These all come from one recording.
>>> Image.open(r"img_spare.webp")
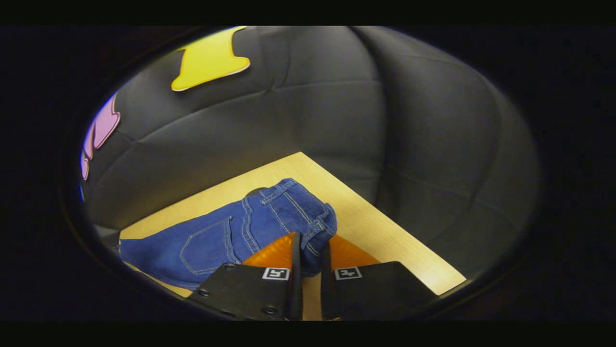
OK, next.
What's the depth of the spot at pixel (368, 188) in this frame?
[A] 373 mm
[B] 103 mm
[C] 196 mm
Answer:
A
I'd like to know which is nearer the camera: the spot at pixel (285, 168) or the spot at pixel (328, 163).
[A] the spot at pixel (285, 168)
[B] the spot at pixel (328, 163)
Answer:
A
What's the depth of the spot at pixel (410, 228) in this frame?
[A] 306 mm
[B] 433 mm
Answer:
A
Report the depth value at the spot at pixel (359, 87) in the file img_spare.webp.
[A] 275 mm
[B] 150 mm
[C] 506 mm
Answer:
A
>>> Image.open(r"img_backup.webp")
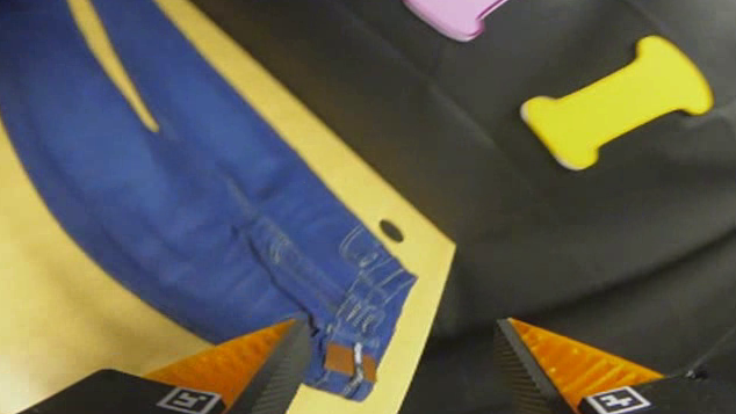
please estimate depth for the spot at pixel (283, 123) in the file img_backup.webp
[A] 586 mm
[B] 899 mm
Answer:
A
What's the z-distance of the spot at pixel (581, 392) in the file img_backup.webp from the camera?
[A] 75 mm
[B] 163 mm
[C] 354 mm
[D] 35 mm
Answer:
A
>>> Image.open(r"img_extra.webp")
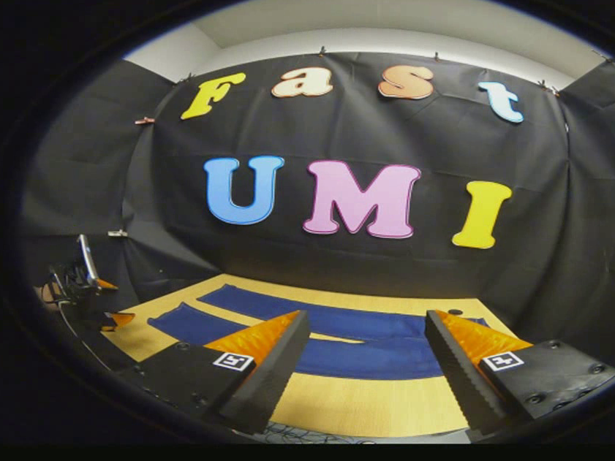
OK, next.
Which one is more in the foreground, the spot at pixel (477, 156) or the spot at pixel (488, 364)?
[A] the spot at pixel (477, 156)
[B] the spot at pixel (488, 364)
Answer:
B
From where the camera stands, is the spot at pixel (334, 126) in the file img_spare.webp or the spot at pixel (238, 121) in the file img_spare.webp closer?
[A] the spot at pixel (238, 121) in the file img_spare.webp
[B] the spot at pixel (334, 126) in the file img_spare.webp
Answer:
A
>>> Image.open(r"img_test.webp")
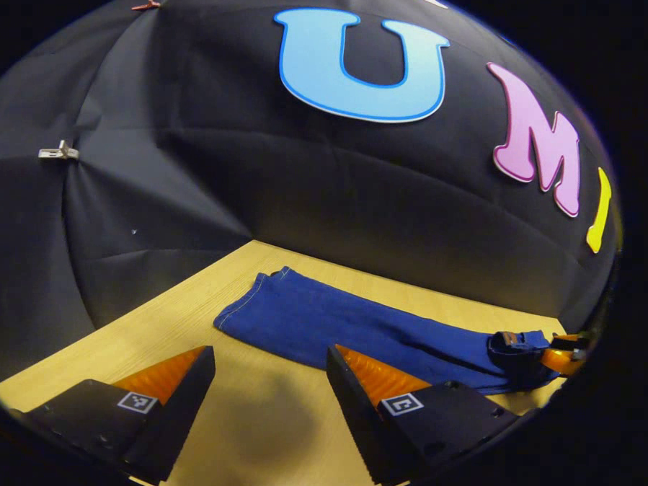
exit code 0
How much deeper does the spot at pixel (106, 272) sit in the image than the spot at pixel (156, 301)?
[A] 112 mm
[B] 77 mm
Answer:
B
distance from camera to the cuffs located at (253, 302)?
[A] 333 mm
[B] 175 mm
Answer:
A
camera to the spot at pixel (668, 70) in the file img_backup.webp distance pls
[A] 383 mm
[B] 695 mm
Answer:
A
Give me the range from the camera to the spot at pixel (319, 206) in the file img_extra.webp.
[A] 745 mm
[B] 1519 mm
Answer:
A
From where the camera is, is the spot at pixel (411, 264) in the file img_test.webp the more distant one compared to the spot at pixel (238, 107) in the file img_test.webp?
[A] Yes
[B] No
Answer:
A
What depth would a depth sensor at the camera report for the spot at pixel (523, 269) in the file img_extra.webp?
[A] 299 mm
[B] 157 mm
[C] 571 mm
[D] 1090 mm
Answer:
C
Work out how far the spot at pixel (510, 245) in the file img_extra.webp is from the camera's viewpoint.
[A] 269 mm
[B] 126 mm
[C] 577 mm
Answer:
C
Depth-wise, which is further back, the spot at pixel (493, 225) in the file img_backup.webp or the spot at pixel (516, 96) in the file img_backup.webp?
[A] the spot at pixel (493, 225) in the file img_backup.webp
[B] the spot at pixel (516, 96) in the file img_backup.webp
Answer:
A
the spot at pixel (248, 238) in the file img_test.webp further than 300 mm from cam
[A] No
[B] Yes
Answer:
B
